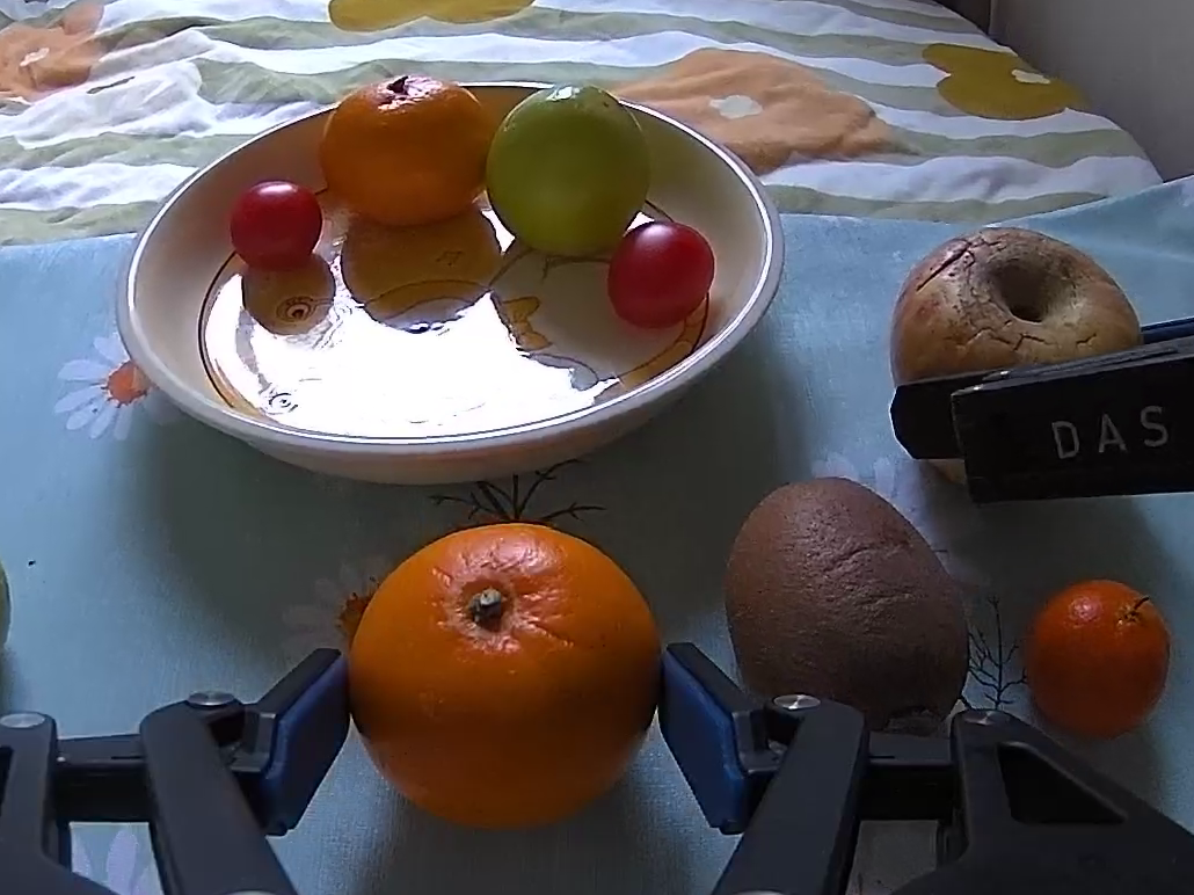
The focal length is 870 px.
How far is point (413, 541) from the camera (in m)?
0.213
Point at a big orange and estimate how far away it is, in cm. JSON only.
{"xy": [507, 675], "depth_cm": 12.9}
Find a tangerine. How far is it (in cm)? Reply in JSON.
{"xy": [406, 148], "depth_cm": 26.6}
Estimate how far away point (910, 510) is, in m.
0.211
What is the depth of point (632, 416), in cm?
19.5
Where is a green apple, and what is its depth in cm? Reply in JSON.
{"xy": [567, 169], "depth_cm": 25.3}
